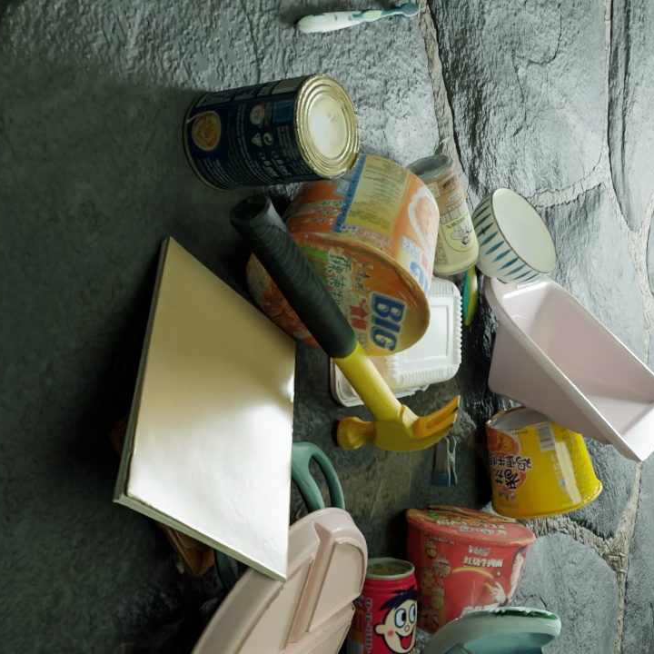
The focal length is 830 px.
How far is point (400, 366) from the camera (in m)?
0.795
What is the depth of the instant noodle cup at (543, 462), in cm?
102.4
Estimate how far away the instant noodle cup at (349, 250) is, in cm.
68.8
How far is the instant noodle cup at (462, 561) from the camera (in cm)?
87.1
